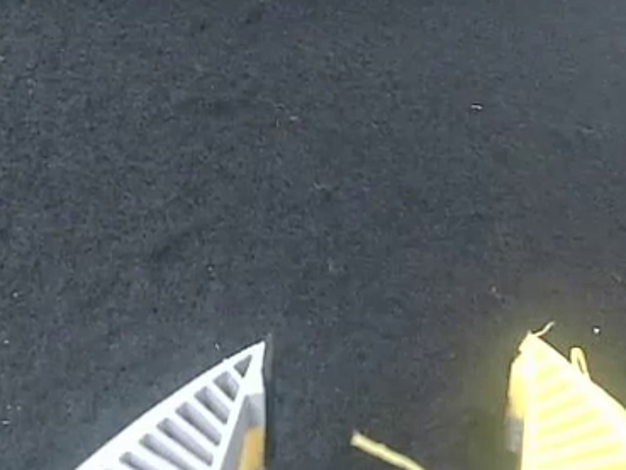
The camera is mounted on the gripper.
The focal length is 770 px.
The surface at (234,233) to the surface at (604,116), how far (centimetres)?
I'd say 14.7 cm.
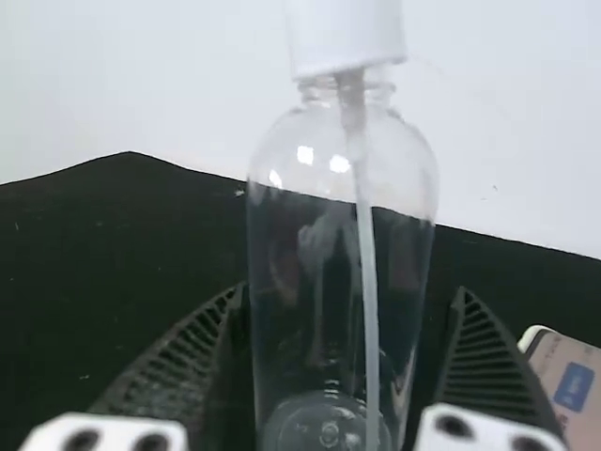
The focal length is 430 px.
The surface at (128,149) to the surface at (402,27), how far (centimetres)?
I'd say 30.9 cm.
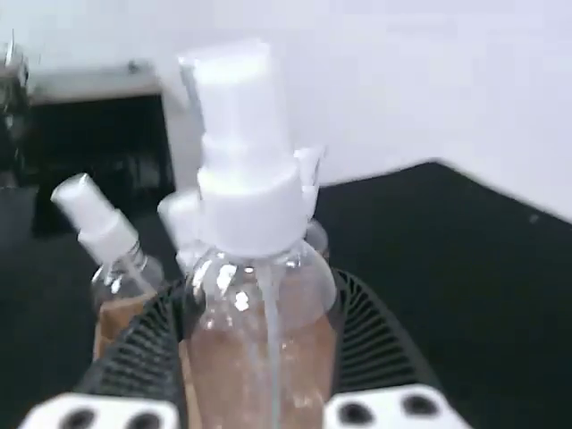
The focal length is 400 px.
The surface at (429,239) to the surface at (459,226), how far (centimetres)?
I'd say 4.4 cm.
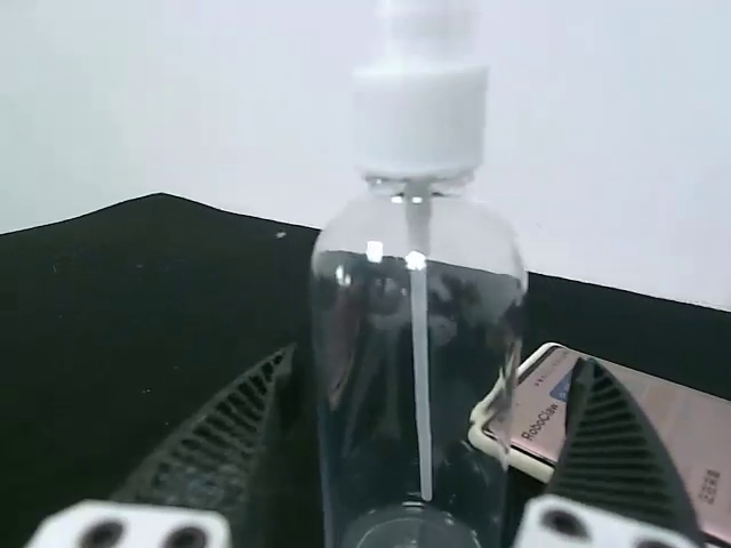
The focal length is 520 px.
The surface at (629,378) to the surface at (235,112), how far (centimetres)?
I'd say 34.9 cm.
